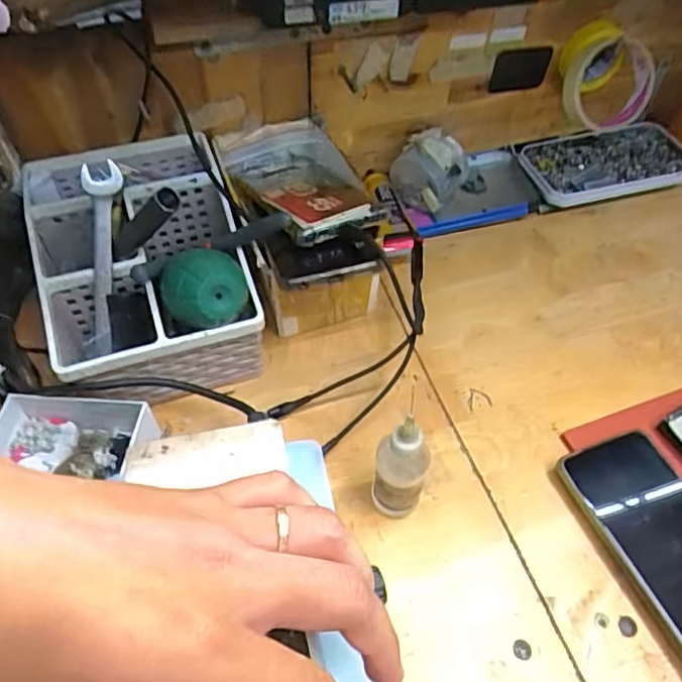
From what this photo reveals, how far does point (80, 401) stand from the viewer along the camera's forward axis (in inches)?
16.40

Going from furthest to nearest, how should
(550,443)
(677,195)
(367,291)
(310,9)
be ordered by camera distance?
(677,195) > (367,291) > (550,443) > (310,9)

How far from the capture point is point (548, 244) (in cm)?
56.7

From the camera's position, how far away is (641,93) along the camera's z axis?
544 mm

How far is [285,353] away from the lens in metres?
0.50

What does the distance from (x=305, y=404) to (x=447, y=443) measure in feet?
0.38

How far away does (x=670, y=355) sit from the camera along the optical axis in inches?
19.20

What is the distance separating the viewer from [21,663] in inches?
6.31

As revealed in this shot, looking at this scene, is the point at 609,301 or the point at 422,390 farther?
the point at 609,301

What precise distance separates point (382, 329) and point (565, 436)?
180 mm

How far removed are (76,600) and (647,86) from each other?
599mm

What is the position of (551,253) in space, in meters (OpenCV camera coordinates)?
(0.203, -0.084, 0.563)

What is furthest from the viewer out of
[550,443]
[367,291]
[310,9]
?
[367,291]

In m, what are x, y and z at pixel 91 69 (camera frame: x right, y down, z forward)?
(-0.192, -0.209, 0.448)

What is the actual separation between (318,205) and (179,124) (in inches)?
5.82

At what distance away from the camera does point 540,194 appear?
58.1cm

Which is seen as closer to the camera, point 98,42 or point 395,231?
point 98,42

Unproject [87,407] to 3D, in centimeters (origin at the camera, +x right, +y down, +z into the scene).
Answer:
(-18.2, 4.7, 41.8)

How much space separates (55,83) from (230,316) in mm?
239

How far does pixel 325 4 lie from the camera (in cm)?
39.2

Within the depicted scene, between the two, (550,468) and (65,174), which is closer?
(550,468)

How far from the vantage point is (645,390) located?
0.46 m

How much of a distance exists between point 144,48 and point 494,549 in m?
0.45
